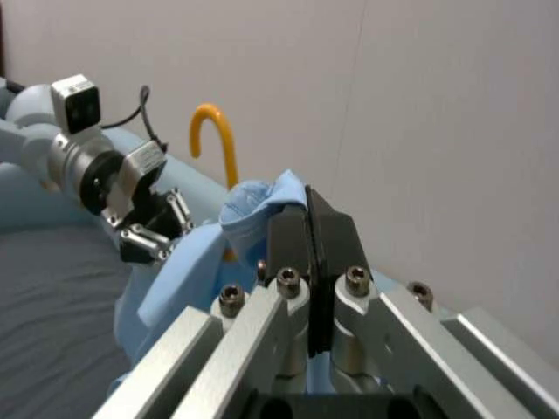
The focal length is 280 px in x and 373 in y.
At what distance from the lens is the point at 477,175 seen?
0.552 m

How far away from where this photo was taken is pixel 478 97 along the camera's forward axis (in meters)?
0.532

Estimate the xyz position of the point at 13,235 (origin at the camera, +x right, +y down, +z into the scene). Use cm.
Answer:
(-104.8, 8.2, 112.9)

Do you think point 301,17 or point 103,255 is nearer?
point 301,17

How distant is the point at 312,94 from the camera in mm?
720

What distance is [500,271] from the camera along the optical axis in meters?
0.548

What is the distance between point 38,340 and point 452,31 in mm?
1097

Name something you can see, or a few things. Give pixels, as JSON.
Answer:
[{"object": "hanger hook", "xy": [229, 152]}]

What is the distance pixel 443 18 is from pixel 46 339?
3.551 feet

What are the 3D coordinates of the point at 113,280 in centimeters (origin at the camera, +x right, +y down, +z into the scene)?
(-58.6, 19.5, 101.7)

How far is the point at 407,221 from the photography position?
641 millimetres

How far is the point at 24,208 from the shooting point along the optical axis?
117.1cm

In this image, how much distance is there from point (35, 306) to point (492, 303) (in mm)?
1169

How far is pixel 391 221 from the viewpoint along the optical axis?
0.661 metres

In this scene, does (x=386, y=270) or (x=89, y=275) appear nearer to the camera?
(x=386, y=270)

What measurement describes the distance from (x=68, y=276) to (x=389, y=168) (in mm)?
1063

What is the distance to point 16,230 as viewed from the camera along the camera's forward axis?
3.812 feet

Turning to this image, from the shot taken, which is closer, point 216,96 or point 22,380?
point 22,380
